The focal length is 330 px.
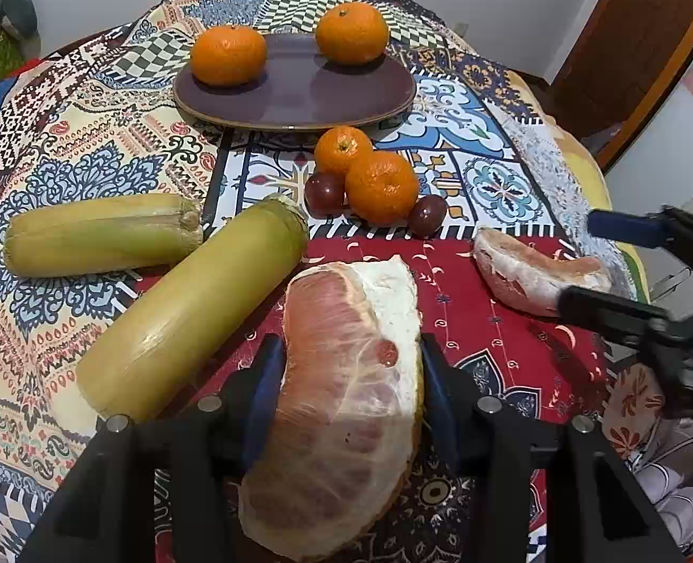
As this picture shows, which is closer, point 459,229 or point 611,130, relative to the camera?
point 459,229

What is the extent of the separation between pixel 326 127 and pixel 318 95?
75 millimetres

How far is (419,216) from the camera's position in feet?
0.52

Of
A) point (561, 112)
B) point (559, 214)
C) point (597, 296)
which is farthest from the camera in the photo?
point (561, 112)

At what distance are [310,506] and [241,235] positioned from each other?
0.10 m

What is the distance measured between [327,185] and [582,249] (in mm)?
181

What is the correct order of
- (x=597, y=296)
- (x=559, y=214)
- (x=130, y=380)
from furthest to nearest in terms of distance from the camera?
1. (x=559, y=214)
2. (x=597, y=296)
3. (x=130, y=380)

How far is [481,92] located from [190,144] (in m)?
0.29

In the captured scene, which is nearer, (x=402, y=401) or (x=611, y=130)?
(x=402, y=401)

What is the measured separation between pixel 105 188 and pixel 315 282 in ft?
0.48

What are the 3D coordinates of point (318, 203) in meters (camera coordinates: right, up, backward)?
(-0.014, 0.039, -0.162)

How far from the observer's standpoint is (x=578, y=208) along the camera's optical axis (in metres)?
0.22

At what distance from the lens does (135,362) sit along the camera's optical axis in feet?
0.28

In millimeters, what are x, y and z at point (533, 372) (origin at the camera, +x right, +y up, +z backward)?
(85, -43, -127)

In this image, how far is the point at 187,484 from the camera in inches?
2.00

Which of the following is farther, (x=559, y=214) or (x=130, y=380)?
(x=559, y=214)

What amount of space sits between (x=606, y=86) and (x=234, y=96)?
2.10m

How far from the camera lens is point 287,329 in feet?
0.40

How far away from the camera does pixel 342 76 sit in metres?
0.24

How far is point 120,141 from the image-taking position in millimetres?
169

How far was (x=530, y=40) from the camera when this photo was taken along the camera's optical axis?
137.8 cm

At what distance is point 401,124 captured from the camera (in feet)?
0.71

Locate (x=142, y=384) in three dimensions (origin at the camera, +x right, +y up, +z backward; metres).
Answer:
(-0.065, -0.034, -0.086)
